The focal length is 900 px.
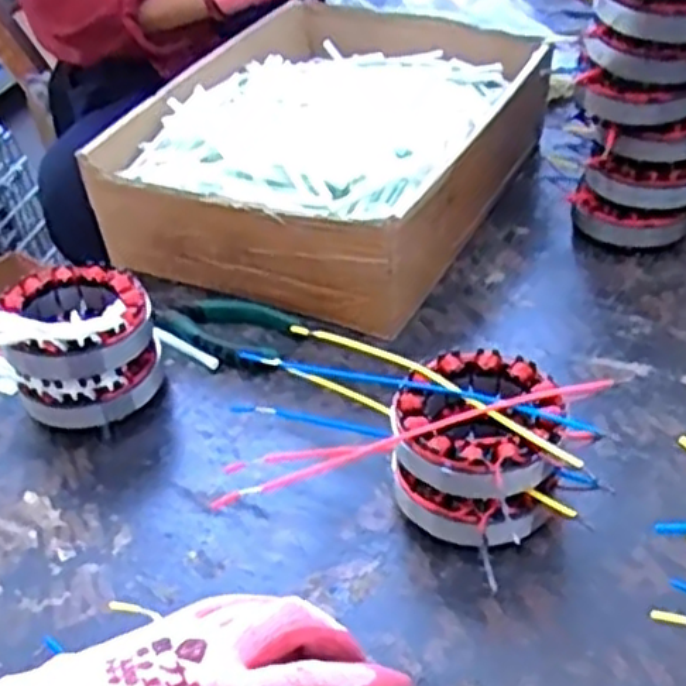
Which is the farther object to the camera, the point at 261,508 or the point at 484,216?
the point at 484,216

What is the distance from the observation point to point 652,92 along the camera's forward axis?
580 millimetres

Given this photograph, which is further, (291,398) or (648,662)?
(291,398)

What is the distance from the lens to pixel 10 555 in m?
0.471

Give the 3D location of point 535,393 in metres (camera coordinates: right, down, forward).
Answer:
(0.095, 0.025, 0.441)

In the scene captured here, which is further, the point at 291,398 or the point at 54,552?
the point at 291,398

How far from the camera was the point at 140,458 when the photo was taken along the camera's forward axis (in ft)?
1.716

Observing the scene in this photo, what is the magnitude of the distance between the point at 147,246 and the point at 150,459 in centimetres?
17.3

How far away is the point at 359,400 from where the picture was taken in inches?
21.23

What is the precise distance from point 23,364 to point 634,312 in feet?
1.267

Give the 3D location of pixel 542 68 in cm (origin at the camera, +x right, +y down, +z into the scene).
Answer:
(15.5, -21.1, 71.2)

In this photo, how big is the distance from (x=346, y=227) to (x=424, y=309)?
9.3 centimetres

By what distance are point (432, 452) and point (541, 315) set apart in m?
0.217

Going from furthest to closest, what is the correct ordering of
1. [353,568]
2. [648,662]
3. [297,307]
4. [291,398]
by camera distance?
[297,307], [291,398], [353,568], [648,662]

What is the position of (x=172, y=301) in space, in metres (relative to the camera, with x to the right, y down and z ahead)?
(-0.115, -0.028, 0.614)

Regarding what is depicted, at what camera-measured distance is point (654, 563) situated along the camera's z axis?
440 millimetres

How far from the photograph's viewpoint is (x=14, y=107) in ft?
6.704

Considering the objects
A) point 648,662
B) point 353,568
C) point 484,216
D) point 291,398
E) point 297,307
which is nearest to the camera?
point 648,662

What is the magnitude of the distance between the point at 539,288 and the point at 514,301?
0.024 meters

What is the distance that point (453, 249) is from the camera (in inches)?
25.45

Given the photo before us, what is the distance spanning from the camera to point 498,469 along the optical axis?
1.353ft

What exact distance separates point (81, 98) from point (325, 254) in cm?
65.2

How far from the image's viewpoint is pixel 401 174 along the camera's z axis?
0.614 meters
